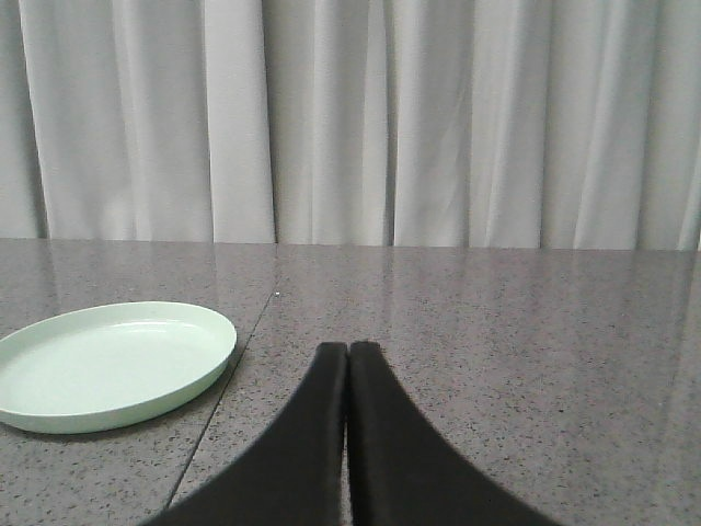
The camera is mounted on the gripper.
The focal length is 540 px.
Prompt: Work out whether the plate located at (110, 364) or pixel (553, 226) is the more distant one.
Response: pixel (553, 226)

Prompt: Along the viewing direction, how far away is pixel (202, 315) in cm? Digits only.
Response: 49.1

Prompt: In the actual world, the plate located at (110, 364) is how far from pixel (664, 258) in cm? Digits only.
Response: 69.1

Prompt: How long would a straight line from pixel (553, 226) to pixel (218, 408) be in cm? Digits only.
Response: 58.4

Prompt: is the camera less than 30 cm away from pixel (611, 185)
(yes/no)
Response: no

